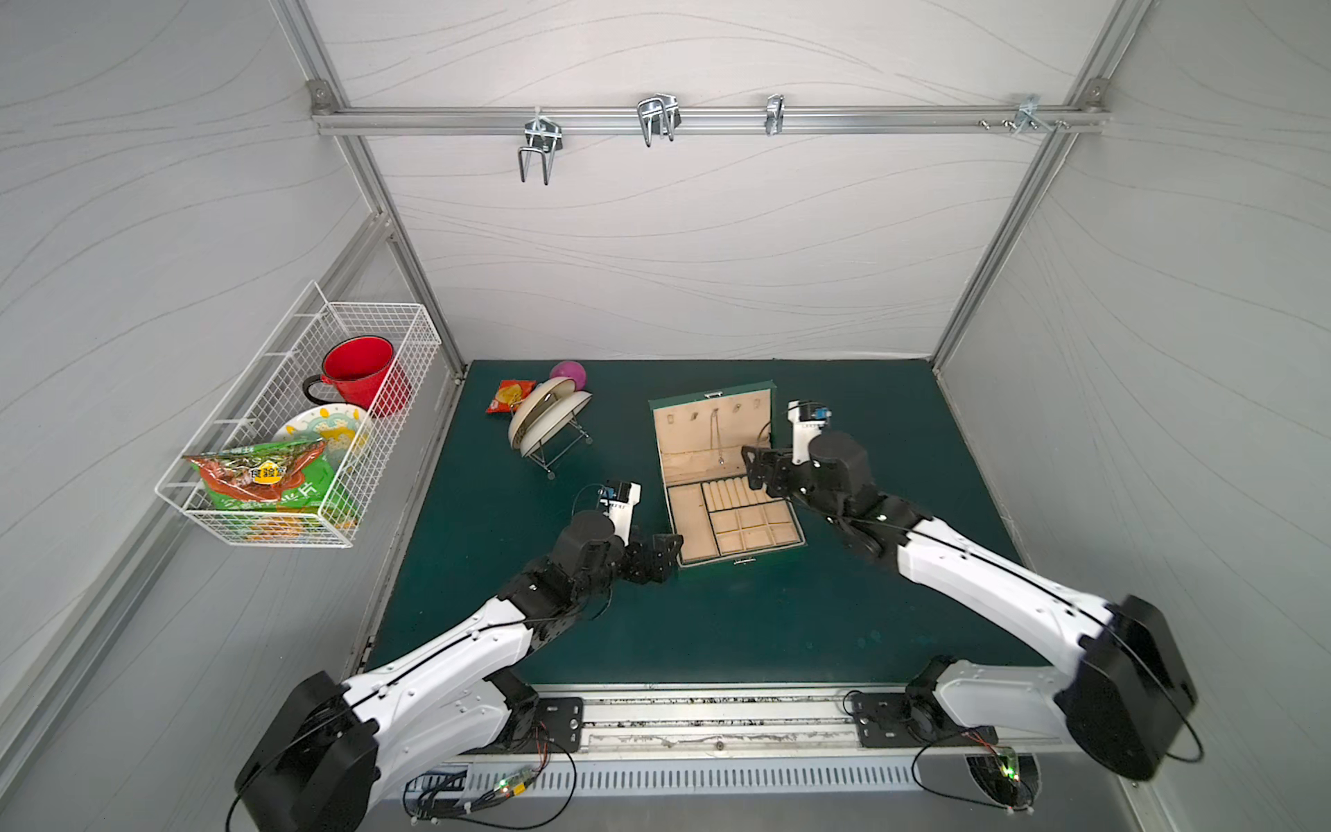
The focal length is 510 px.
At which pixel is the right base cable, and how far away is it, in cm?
(843, 700), 75.9 cm
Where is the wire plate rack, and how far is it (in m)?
(574, 431), 1.078 m
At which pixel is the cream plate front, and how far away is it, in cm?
(571, 408), 91.6 cm
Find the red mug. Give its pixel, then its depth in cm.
(364, 372), 66.4 cm
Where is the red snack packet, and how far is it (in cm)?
(509, 394), 114.8 cm
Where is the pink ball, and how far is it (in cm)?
(572, 369), 114.5 cm
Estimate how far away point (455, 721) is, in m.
0.563
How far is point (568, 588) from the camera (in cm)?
62.5
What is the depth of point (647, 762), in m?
0.727
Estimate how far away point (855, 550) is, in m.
0.597
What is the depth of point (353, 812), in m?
0.426
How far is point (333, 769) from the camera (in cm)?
40.0
